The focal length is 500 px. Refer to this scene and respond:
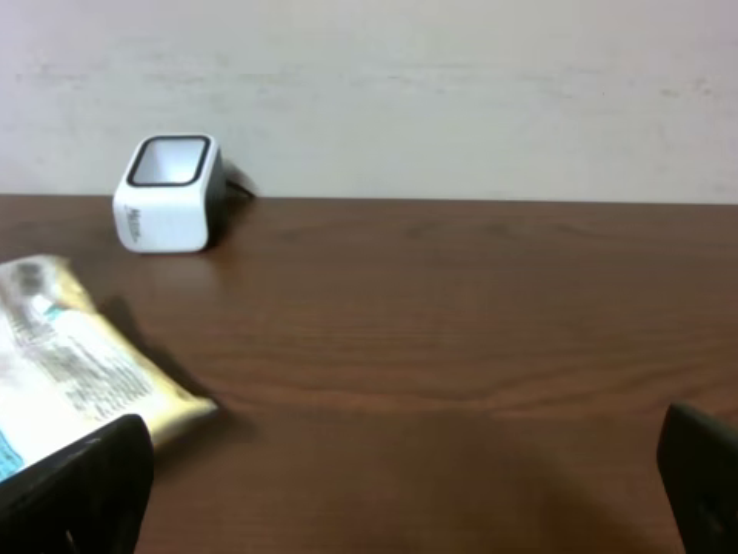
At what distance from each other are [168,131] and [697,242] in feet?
1.98

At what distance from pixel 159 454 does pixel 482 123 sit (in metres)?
0.46

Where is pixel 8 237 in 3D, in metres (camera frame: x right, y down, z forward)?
(-0.382, -0.042, 0.547)

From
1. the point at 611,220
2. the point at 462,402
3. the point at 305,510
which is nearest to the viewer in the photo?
the point at 305,510

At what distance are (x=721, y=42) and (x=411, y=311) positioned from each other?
1.435ft

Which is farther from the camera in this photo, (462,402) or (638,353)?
(638,353)

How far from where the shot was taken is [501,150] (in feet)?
1.88

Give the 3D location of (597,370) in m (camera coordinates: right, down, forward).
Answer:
(0.164, 0.067, 0.349)

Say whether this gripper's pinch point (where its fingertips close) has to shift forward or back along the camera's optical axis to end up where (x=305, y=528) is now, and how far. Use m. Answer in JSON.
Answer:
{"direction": "forward", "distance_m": 0.164}

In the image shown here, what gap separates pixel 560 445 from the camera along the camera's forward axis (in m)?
0.30

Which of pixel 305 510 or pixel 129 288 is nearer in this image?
pixel 305 510

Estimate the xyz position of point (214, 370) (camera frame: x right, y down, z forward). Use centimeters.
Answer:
(-11.0, 6.6, 36.2)

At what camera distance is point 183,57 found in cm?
55.0

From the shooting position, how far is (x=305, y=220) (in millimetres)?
570

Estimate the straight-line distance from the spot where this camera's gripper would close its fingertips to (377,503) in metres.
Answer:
0.19

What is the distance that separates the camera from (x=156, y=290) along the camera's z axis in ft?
1.49

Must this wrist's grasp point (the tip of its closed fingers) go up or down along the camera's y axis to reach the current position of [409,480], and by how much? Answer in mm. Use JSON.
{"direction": "down", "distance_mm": 80}

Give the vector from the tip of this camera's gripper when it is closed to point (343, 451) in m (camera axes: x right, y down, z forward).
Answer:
(-0.019, 0.069, 0.203)

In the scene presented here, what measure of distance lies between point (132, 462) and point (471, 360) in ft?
0.98

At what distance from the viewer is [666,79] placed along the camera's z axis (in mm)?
517

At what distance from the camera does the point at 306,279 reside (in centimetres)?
46.3

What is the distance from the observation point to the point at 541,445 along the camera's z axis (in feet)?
0.97

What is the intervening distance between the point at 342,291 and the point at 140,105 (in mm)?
345

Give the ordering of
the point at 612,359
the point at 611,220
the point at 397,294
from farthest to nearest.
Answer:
the point at 611,220 → the point at 397,294 → the point at 612,359

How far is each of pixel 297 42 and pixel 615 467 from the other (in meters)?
0.49

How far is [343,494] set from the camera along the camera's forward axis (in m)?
0.27

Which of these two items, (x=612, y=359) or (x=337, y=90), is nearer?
(x=612, y=359)
